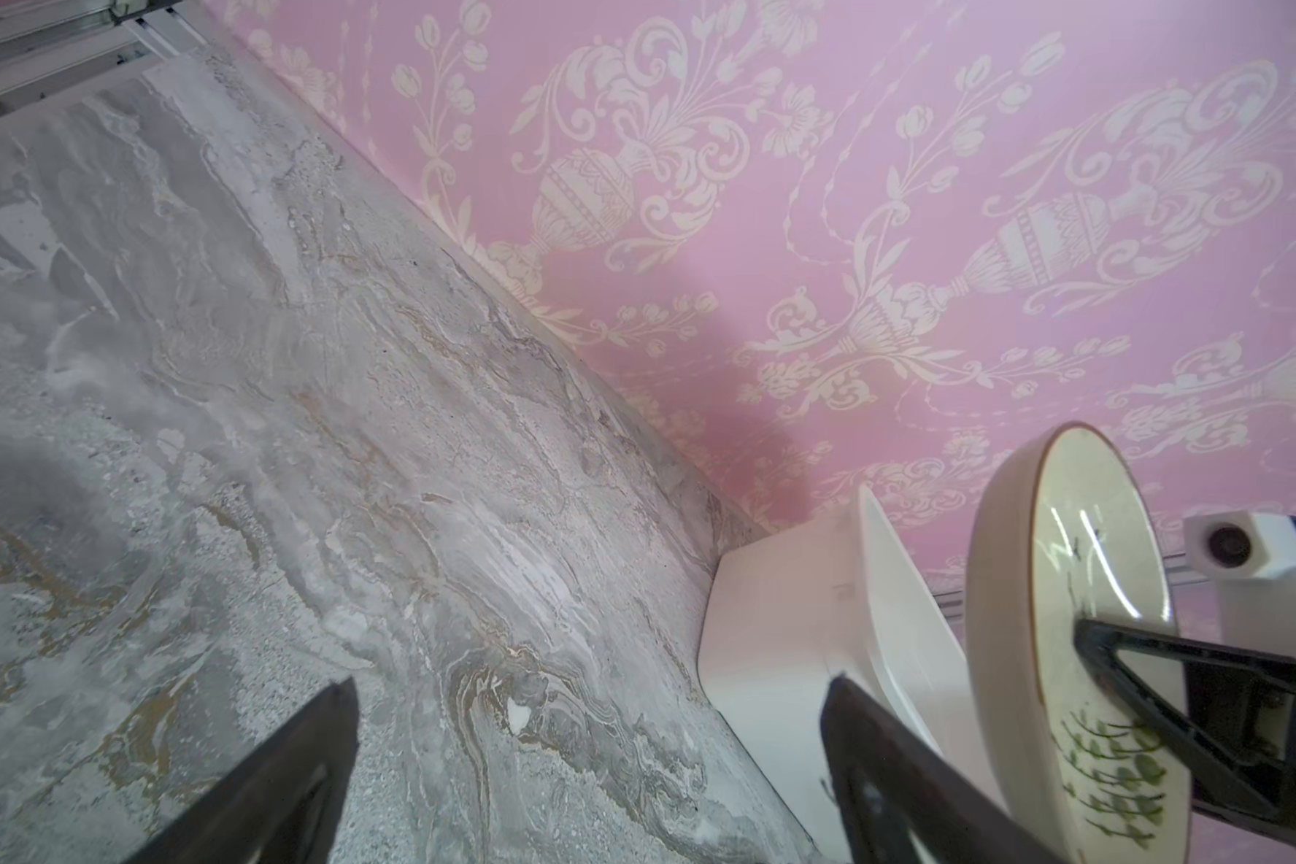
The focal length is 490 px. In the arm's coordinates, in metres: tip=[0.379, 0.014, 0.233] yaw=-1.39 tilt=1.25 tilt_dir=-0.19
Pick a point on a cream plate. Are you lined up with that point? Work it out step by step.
Cream plate: at (1065, 553)
Spot straight below the gripper: (230, 758)
Gap right in the image ~ 0.245 m
Gap up in the image ~ 0.074 m
Image right, in the arm's axes = (cos(yaw), sin(yaw)) = (cos(-1.39), sin(-1.39)) = (0.180, -0.984)
Image up, in the arm's axes = (-sin(yaw), cos(yaw)) = (0.984, 0.180)
Move = gap right * image right + gap up * image up = 0.245 * (0.180, -0.984) + 0.074 * (0.984, 0.180) = (0.117, -0.228) m
Goal = tip + move = (0.379, 0.014) + (0.117, -0.228) = (0.496, -0.214) m
Distance to move = sqrt(0.117**2 + (-0.228)**2) = 0.256 m
Lined up (within 0.02 m)? 0.256 >= 0.02, so no
